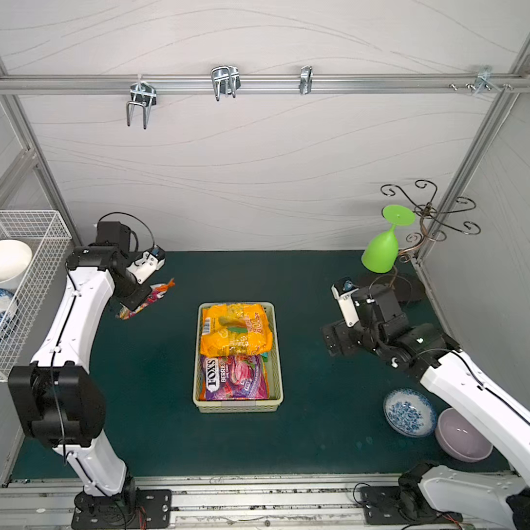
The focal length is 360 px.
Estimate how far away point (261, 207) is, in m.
1.140
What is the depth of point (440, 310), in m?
1.157
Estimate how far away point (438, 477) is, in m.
0.625
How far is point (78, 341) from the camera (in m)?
0.491
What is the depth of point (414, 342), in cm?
53.4
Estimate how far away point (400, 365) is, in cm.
53.8
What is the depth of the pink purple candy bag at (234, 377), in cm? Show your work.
Actual span ≈ 11.8 cm
Edges: (234, 354), (234, 400)
Span in the image = 400 − 354 = 46 px
Depth = focal length × actual span / span in the image = 360 × 11.8 / 46 = 92.3 cm
